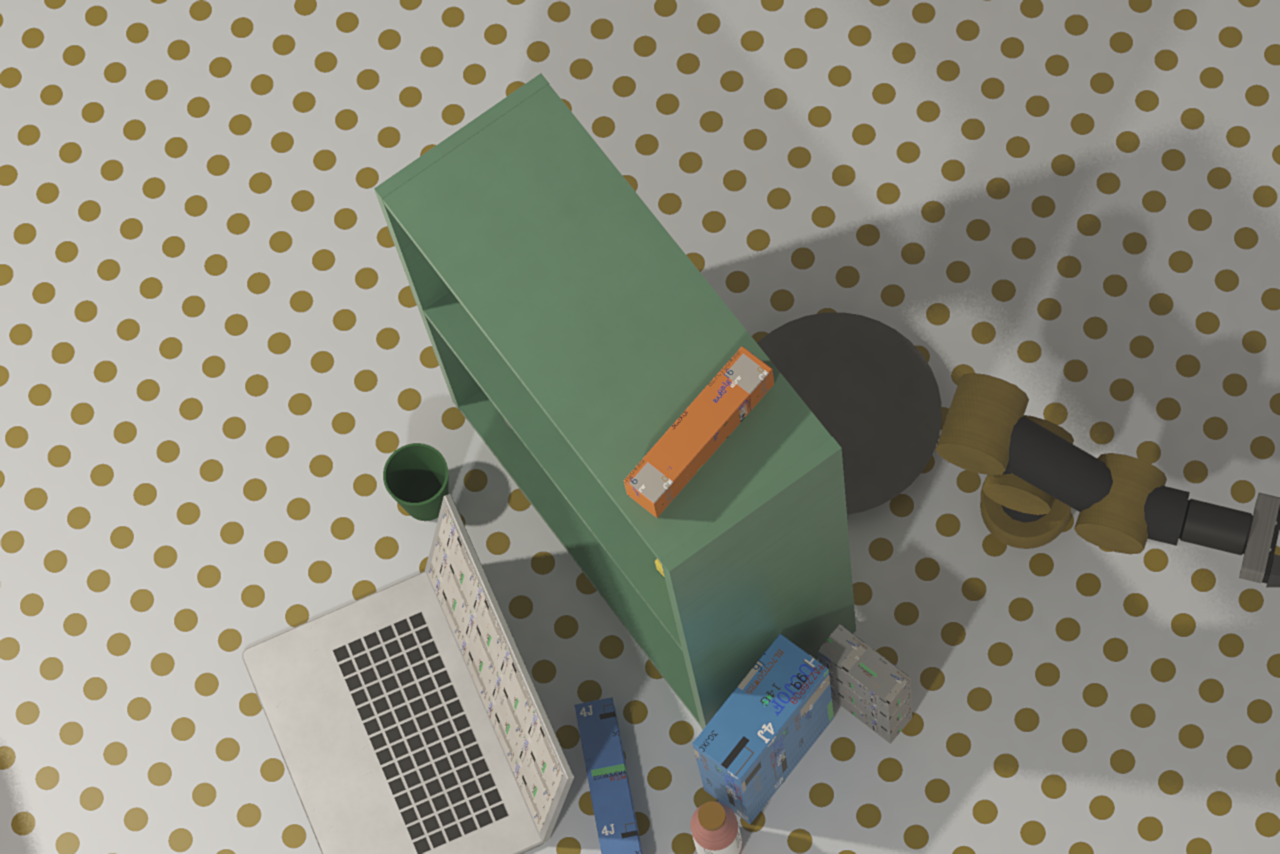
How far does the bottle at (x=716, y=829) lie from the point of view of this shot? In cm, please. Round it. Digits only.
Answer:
402
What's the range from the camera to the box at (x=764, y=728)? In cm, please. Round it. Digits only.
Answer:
398
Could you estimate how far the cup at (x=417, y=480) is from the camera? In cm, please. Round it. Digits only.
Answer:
432
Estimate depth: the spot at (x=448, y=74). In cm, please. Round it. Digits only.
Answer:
450
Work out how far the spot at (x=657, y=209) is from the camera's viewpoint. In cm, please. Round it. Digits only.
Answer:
442
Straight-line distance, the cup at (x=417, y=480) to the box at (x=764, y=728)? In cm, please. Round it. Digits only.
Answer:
58
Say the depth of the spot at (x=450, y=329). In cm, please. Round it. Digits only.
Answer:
404
